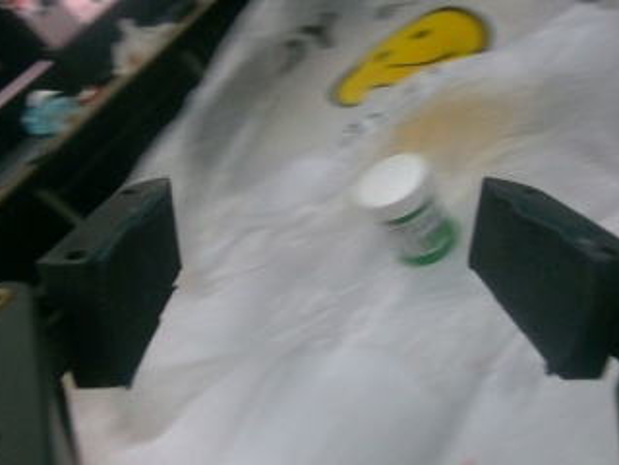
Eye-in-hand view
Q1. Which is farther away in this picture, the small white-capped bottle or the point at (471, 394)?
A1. the small white-capped bottle

